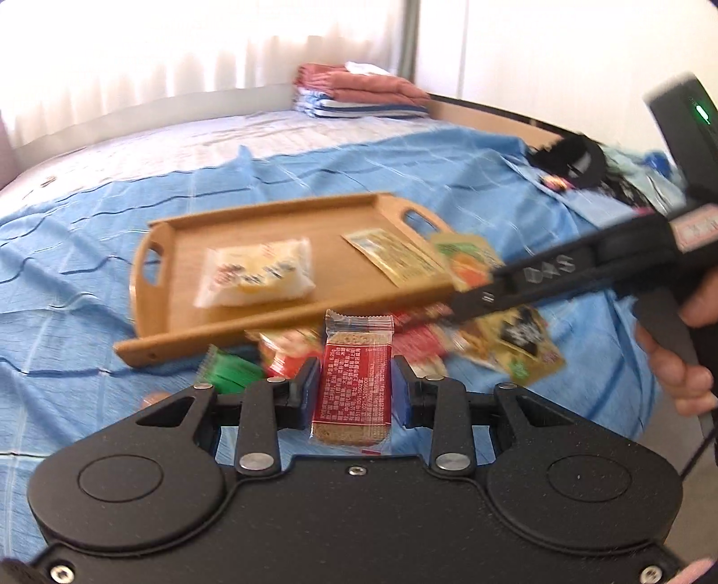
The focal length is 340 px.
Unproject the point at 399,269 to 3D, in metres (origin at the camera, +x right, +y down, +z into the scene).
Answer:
(0.045, -0.014, 0.357)

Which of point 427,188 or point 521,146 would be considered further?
point 521,146

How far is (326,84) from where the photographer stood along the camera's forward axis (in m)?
1.23

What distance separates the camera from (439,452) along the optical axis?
0.06 metres

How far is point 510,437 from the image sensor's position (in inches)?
2.79

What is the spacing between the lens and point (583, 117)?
831 millimetres

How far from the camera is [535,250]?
44.3cm

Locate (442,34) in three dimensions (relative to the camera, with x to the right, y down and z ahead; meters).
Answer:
(0.398, -1.164, 1.221)

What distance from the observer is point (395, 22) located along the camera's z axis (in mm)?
1452

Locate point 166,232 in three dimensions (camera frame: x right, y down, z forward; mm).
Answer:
(-246, -64, 380)

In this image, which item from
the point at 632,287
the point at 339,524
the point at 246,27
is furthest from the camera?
the point at 246,27

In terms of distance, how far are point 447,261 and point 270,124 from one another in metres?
1.19

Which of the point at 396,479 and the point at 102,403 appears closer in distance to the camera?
the point at 396,479

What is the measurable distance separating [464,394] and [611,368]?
0.24 metres

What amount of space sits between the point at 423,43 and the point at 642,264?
1.77m

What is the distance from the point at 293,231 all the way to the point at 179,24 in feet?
4.75

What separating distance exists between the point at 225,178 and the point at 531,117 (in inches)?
42.78

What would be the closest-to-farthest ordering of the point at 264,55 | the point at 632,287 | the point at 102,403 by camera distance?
1. the point at 632,287
2. the point at 102,403
3. the point at 264,55

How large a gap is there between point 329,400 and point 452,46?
1.60 metres

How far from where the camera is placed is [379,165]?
2.350 feet

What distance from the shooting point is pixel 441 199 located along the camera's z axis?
52.4 cm

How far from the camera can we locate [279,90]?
1.47 metres

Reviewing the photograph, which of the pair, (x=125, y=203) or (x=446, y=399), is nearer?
(x=446, y=399)
